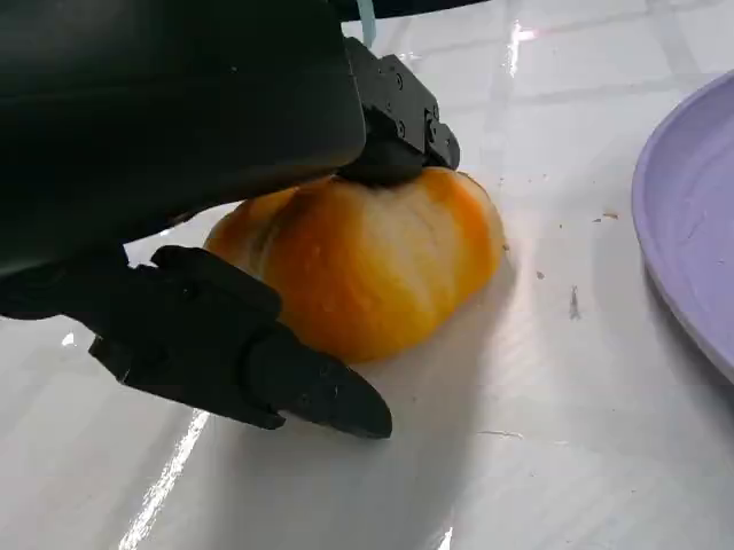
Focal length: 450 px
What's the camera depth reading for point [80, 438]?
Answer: Roughly 16.5 centimetres
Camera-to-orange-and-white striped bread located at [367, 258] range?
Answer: Roughly 12.3 centimetres
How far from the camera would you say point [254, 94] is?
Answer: Roughly 7.0 centimetres
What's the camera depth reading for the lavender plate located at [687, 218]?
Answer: Roughly 14.3 centimetres
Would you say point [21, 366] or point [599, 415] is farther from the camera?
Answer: Point [21, 366]
